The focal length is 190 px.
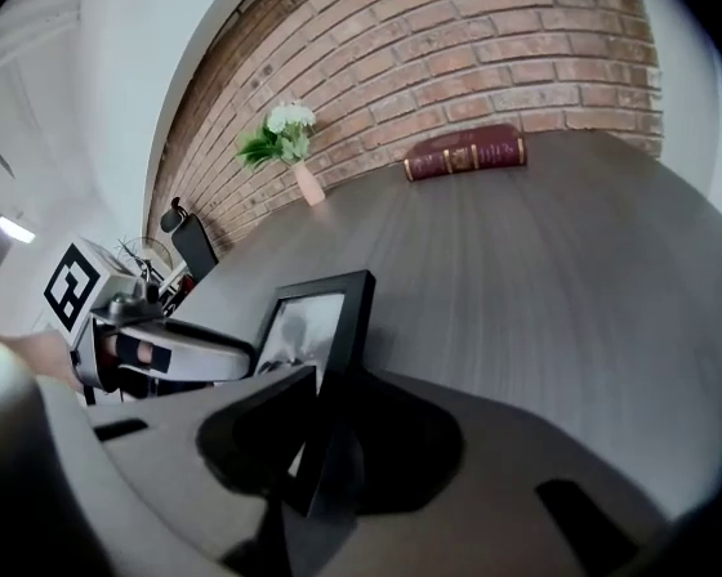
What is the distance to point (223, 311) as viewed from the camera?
334 millimetres

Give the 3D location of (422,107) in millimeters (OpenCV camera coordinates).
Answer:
(171, -459, 378)

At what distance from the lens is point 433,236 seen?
0.229 m

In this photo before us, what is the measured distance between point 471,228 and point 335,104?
1.782 ft

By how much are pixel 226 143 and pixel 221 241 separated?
35.15 inches

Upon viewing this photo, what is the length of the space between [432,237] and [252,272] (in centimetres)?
38.1

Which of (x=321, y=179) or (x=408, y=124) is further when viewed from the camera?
(x=321, y=179)

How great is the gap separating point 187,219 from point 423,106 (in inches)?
58.82

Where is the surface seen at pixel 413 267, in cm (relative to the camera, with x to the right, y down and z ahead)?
(5.7, -2.3, 20.9)

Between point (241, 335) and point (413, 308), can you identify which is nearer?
point (413, 308)

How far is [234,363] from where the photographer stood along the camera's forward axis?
0.419 ft

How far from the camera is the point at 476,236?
198mm

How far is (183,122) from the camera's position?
52.3 centimetres

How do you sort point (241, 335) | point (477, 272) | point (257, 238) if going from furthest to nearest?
point (257, 238) → point (241, 335) → point (477, 272)

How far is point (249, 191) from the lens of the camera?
30.87 inches

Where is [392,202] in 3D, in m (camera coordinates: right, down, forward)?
(0.060, -0.157, 0.338)

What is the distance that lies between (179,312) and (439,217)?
74.8 centimetres

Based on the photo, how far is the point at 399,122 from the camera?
427 millimetres

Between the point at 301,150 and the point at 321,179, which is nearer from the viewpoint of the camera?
the point at 301,150

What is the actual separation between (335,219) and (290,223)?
210mm

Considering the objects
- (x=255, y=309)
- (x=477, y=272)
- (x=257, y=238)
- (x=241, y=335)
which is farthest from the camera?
(x=257, y=238)

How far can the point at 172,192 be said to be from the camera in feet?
3.256

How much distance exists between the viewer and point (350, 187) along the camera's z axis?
52.7 centimetres
